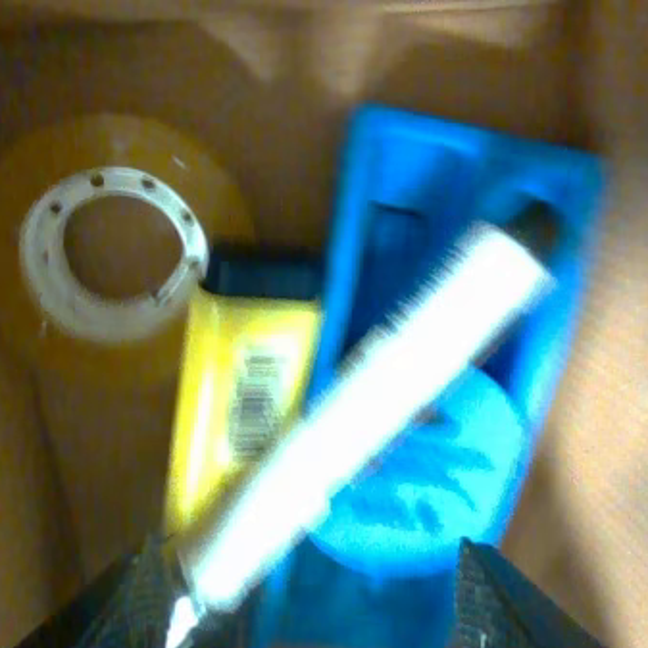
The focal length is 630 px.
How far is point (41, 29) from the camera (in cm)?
12.5
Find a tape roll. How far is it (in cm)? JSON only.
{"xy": [87, 335], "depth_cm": 13.1}
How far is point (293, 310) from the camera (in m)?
0.115
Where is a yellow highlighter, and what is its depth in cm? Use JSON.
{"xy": [254, 306], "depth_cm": 11.3}
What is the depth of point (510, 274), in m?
0.111
